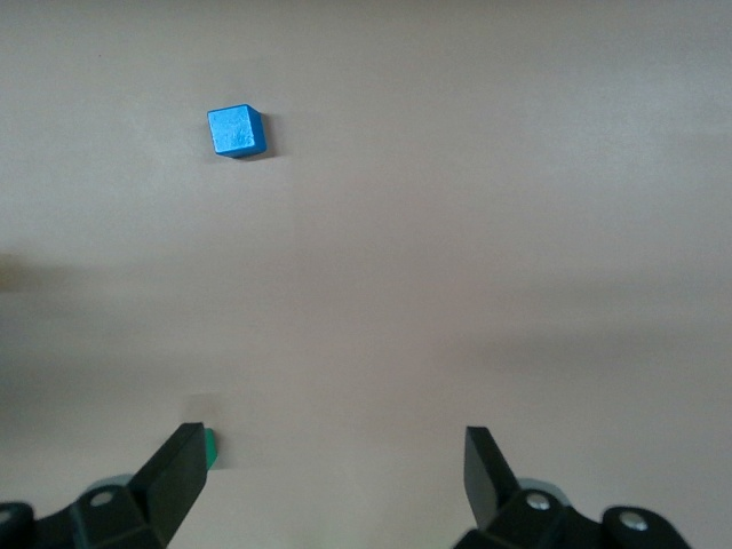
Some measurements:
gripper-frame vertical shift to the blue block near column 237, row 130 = 18.5 cm up.
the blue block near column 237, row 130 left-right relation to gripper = Left.
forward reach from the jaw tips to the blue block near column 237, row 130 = 36.6 cm.
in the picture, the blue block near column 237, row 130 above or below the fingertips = Above.
